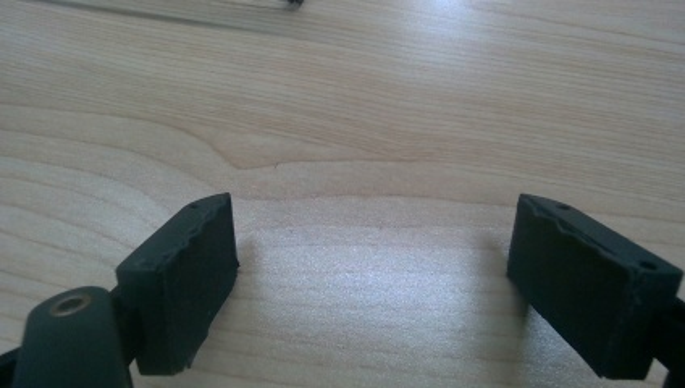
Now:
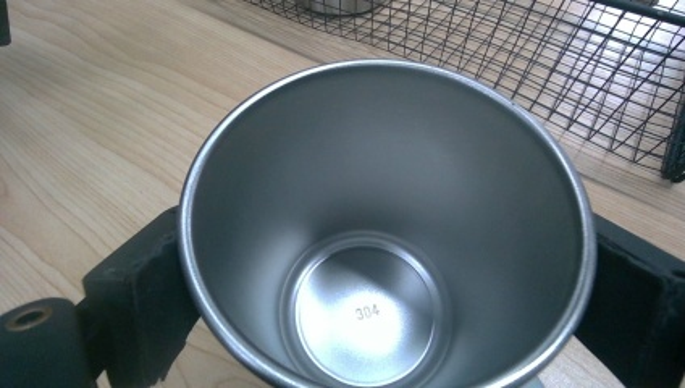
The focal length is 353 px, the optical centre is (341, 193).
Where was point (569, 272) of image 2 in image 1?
out of view
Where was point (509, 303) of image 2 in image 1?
out of view
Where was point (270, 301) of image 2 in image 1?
out of view
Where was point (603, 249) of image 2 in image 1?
on the gripper
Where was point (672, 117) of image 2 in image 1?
out of view
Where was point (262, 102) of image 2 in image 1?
moved
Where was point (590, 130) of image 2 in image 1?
out of view
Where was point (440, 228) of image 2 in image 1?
out of view
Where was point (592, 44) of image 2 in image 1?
out of view
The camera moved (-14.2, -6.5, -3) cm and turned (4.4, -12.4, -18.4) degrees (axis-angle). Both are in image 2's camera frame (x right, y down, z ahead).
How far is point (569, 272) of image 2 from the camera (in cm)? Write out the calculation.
In image 1: out of view, so can't triangulate
Estimated depth ≈ 6.8 cm
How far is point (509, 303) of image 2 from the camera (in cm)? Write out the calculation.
In image 1: out of view, so can't triangulate
Estimated depth ≈ 8.2 cm
